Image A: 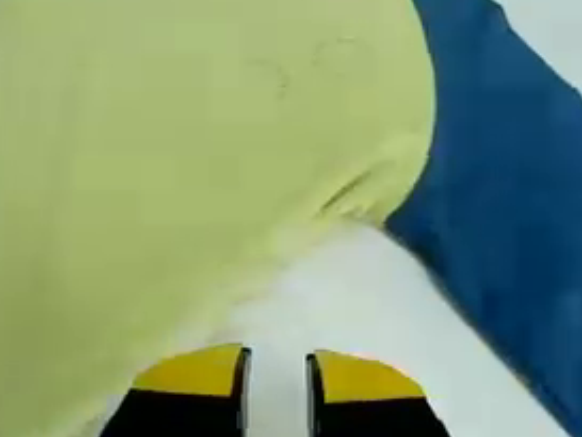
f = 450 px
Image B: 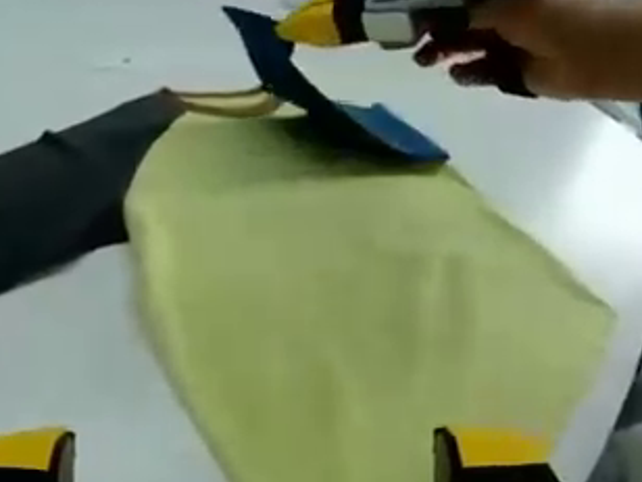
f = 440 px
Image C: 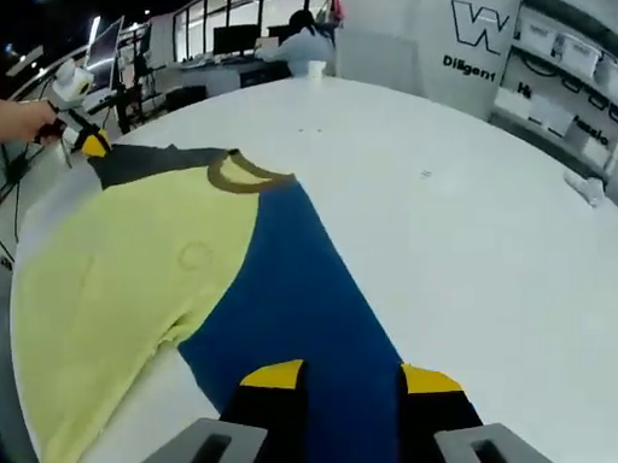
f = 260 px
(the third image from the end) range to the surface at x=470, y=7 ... 244 millimetres.
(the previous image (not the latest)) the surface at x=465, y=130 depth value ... 602 millimetres.
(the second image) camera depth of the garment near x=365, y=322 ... 257 millimetres.
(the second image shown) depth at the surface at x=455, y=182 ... 445 millimetres.
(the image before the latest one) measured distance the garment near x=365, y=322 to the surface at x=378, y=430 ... 70 millimetres.
